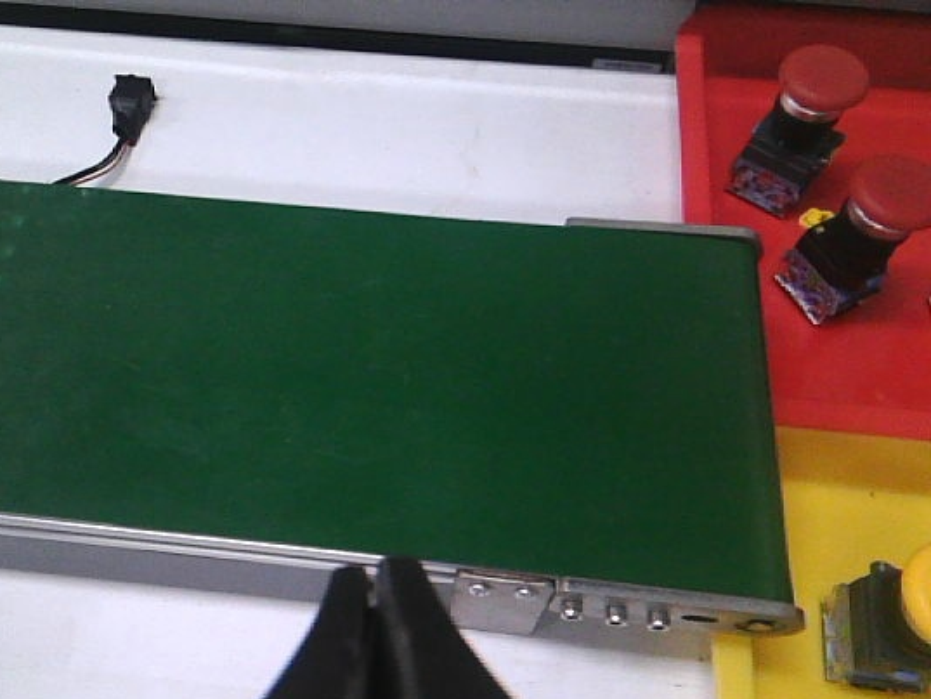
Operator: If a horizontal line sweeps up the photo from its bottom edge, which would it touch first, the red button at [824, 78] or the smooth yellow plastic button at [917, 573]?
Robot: the smooth yellow plastic button
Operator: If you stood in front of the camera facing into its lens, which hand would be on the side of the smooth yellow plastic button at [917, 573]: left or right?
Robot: left
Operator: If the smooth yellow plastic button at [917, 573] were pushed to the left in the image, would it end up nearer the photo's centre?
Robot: yes
